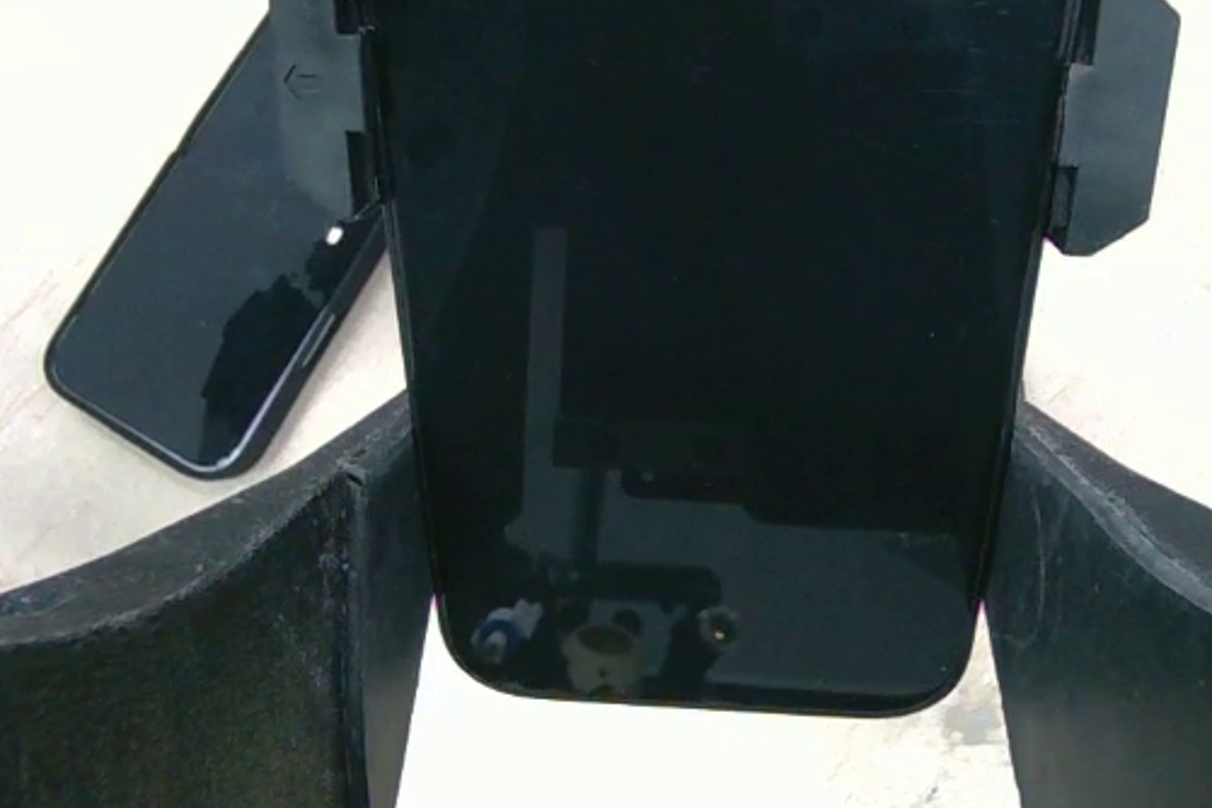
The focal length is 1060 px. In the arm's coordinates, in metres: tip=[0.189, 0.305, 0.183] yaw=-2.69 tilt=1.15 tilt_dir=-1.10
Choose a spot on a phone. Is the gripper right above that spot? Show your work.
Phone: at (221, 293)
Spot straight below the gripper: (709, 407)
Error right in the picture: about -0.161 m
Error up in the picture: about 0.060 m
Picture right, in the arm's axes = (cos(yaw), sin(yaw)) = (cos(-2.69), sin(-2.69)) = (-0.900, -0.436)
Picture up, in the arm's axes = (-sin(yaw), cos(yaw)) = (0.436, -0.900)
Move = error right * picture right + error up * picture up = -0.161 * (-0.900, -0.436) + 0.060 * (0.436, -0.900) = (0.171, 0.016) m
Target = tip + move = (0.189, 0.305) + (0.171, 0.016) = (0.360, 0.321) m
Length of the move = sqrt(0.171^2 + 0.016^2) = 0.172 m
Lined up (within 0.02 m)? 0.172 >= 0.02, so no
